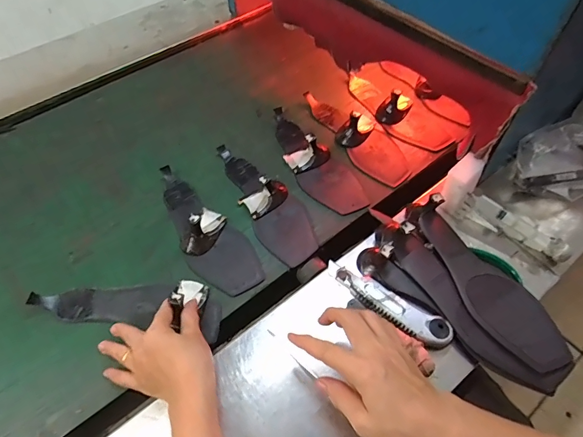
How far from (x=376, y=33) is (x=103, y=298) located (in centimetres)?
52.4

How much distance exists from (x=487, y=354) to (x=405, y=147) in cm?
34.8

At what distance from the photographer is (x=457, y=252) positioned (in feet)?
1.673

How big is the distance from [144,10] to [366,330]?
92.2 cm

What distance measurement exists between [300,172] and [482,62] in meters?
0.292

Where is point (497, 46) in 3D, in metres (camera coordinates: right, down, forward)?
(0.237, -0.198, 0.439)

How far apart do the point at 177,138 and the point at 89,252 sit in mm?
240

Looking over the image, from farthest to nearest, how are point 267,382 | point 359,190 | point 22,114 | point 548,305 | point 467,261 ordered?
point 548,305
point 22,114
point 359,190
point 467,261
point 267,382

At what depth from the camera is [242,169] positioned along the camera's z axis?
64.2 cm

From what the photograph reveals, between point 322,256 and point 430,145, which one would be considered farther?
point 430,145

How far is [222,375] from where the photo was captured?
446mm

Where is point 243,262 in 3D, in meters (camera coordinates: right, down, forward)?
(-0.067, 0.062, 0.548)

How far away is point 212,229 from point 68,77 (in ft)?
1.584

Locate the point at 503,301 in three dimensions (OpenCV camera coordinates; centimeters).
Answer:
(24.8, 9.7, 45.8)

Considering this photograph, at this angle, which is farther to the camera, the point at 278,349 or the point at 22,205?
the point at 22,205

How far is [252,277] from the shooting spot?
53.5 centimetres

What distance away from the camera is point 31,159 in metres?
0.655

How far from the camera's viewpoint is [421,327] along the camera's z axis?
1.477 ft

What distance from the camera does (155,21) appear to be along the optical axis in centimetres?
88.5

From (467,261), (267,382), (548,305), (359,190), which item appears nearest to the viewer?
(267,382)

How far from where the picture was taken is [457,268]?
49.3cm

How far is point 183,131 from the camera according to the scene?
0.690m

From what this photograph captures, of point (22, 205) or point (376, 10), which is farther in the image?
point (22, 205)
